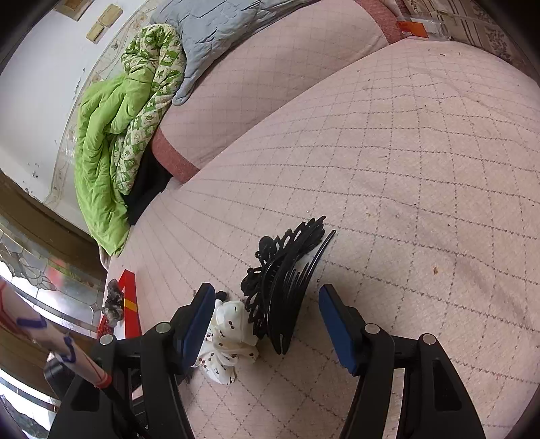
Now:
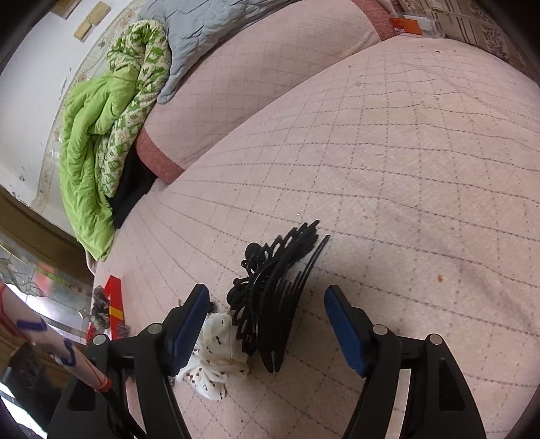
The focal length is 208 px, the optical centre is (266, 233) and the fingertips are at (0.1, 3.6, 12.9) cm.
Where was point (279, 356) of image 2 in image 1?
[286, 341]
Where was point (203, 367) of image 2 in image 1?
[215, 351]
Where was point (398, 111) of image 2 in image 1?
[402, 115]
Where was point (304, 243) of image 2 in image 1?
[311, 237]
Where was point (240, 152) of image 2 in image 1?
[254, 153]
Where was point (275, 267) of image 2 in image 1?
[285, 259]
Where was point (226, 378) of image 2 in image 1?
[237, 361]
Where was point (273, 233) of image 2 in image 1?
[284, 228]
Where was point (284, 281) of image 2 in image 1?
[293, 271]
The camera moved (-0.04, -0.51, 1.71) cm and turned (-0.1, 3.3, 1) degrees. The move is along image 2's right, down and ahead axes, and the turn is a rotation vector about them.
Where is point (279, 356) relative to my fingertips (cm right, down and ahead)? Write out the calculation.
Same point in image 1: (286, 341)
Lens distortion: too large to triangulate
Depth ≈ 13.1 cm
Right of the camera ≈ 0.9 cm
Down from the camera ≈ 8.9 cm
From the fingertips = (right, down, depth) - fingertips = (0.9, 8.9, 13.1) - (0.1, 3.6, 12.9) = (0.8, 5.3, 0.2) cm
Between the fingers? no
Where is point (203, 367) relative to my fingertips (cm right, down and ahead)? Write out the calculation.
Same point in image 1: (215, 351)
Lens distortion: too large to triangulate
Depth ≈ 13.9 cm
Right of the camera ≈ -5.1 cm
Down from the camera ≈ 11.0 cm
From the fingertips = (right, down, depth) - fingertips = (-5.1, 11.0, 13.9) - (0.1, 3.6, 12.9) = (-5.2, 7.4, 1.0) cm
Between the fingers? no
